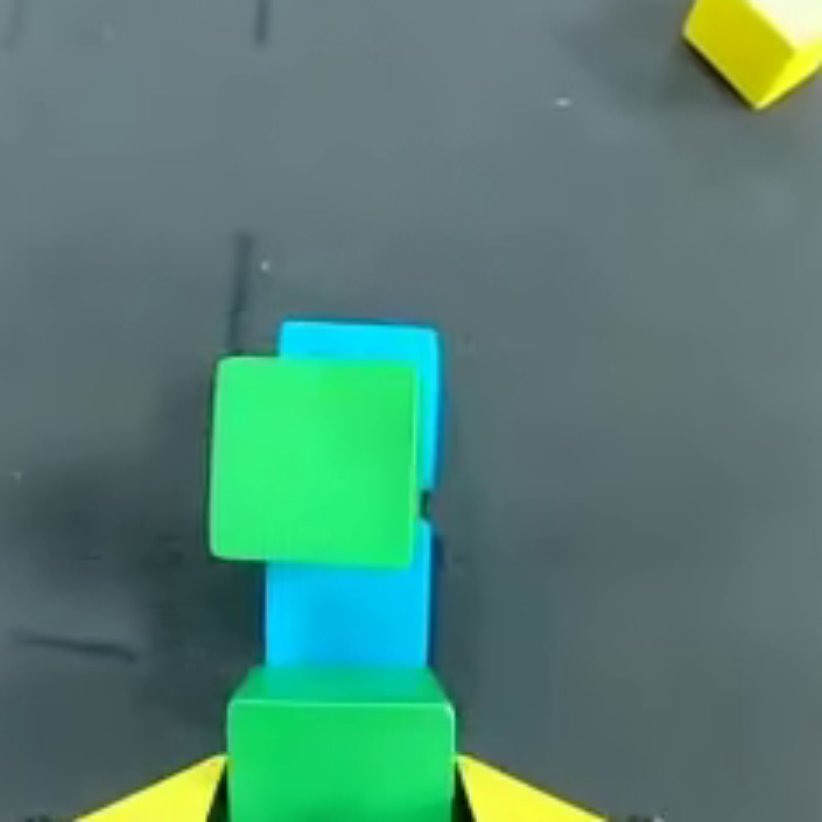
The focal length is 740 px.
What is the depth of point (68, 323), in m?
0.175
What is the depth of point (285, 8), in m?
0.171
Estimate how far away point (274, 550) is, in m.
0.105
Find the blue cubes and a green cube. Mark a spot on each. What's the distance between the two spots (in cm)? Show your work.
Blue cubes: at (348, 613), depth: about 13.4 cm
Green cube: at (320, 456), depth: about 10.4 cm
Offset across the image: about 2.8 cm
Depth offset = 13.4 - 10.4 = 3.0 cm
Total distance = sqrt(offset across the image^2 + depth offset^2) = sqrt(2.8^2 + 3.0^2) = 4.1 cm
